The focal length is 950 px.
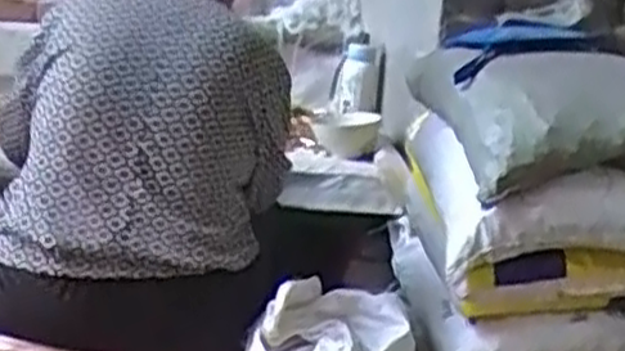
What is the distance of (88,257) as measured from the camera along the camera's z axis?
1.314 metres

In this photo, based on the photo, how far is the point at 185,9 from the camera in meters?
1.576

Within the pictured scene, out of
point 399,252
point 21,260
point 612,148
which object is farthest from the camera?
point 399,252

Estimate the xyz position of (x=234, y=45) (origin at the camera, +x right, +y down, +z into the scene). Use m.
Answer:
(-0.123, -0.205, 1.507)

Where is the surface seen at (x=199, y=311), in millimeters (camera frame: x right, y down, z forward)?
(-165, 200, 1401)

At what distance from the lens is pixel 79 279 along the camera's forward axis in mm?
1324

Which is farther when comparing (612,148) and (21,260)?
(612,148)

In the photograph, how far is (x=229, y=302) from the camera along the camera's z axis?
1422 mm

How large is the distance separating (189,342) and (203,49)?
1.477 ft

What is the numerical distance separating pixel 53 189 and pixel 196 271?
230 millimetres

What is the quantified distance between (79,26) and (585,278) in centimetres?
87.4

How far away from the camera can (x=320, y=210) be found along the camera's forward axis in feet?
6.237

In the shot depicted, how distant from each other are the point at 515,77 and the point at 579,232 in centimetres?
26.9

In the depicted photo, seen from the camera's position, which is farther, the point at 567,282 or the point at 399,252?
the point at 399,252

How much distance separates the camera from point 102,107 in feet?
4.298

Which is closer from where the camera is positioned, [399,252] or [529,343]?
[529,343]

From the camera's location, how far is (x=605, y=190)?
57.98 inches

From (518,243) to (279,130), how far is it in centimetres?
42.8

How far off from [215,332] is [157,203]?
0.732 feet

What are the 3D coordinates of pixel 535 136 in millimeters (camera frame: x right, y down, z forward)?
(337, -58, 1432)

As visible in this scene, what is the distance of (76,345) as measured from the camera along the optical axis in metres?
1.404

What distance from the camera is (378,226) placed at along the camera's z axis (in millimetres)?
1967

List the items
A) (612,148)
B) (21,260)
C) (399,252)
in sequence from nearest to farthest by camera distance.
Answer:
(21,260) < (612,148) < (399,252)
